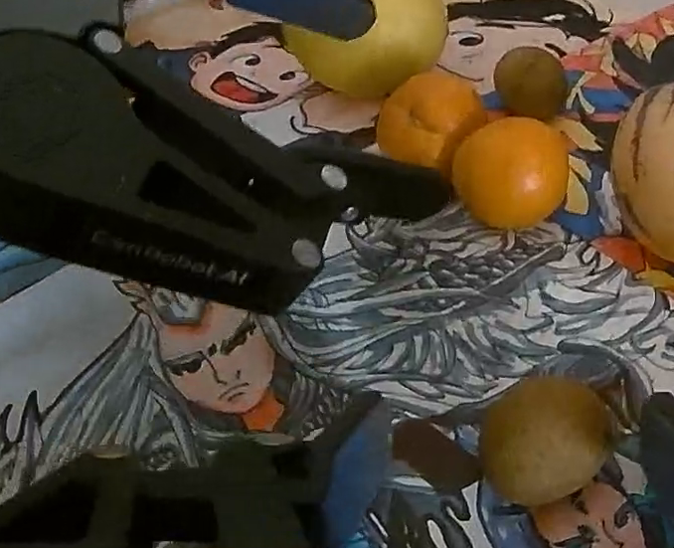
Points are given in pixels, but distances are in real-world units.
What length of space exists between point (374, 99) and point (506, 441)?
0.570 feet

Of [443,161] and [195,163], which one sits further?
[443,161]

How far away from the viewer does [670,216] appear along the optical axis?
0.580ft

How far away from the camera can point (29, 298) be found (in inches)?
8.81

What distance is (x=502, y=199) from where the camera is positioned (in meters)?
0.207

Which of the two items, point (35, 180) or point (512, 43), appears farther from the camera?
point (512, 43)

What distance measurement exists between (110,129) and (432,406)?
96 mm

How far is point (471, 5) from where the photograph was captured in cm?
34.2

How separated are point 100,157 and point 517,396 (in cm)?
9.6

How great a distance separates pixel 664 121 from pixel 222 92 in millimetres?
190

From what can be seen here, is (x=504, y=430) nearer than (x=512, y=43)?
Yes

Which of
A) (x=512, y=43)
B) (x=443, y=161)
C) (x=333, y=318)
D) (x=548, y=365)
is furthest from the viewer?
(x=512, y=43)

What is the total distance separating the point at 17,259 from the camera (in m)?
0.240

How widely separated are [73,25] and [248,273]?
6.9cm

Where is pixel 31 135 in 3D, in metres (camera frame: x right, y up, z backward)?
(-0.059, 0.024, -0.131)

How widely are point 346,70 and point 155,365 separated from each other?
132 mm

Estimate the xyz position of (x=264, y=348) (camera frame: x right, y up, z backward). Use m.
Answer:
(-0.019, -0.020, -0.197)

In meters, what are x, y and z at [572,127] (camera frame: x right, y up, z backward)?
(0.084, 0.053, -0.256)

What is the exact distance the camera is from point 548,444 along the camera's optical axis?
5.57 inches

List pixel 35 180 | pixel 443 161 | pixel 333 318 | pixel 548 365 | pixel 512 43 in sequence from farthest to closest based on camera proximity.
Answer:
1. pixel 512 43
2. pixel 443 161
3. pixel 333 318
4. pixel 548 365
5. pixel 35 180

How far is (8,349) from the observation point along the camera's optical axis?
20.6cm

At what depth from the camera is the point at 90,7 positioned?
16.0 cm

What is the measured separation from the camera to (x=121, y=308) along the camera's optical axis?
21.4cm
